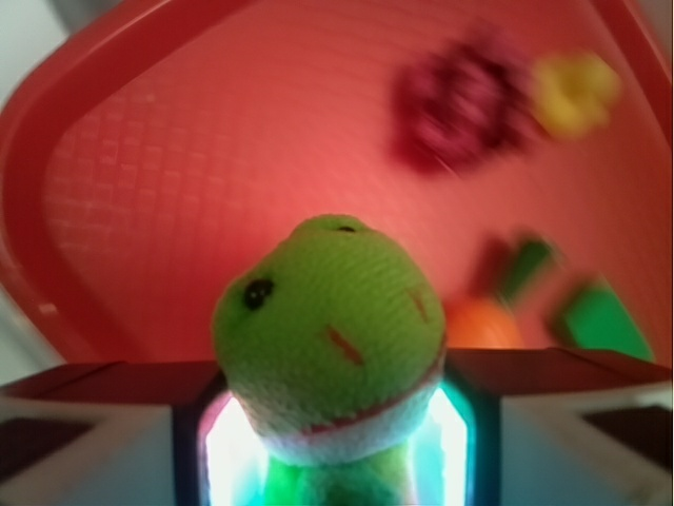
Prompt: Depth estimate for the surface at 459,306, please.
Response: 146 mm

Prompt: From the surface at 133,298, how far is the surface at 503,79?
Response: 160 mm

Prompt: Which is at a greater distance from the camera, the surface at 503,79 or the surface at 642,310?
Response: the surface at 642,310

